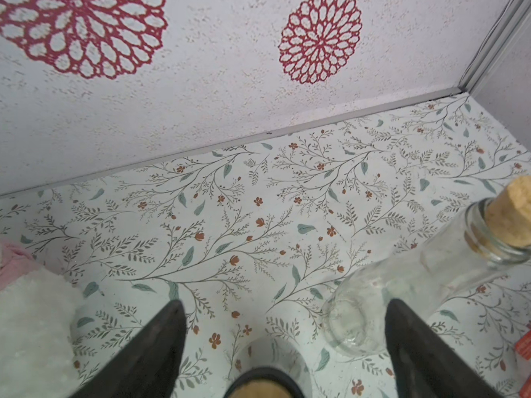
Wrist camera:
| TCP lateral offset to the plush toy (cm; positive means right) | -30.8 |
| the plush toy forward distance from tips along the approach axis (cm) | 12.3 |
